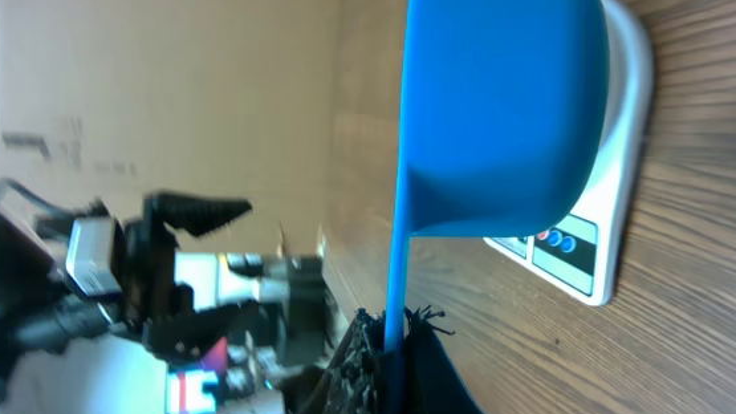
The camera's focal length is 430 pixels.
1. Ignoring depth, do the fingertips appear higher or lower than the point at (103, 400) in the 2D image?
higher
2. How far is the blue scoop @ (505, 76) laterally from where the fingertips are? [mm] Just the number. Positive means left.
-24
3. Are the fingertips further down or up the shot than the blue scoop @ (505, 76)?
down
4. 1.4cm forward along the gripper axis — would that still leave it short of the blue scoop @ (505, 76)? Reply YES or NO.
YES
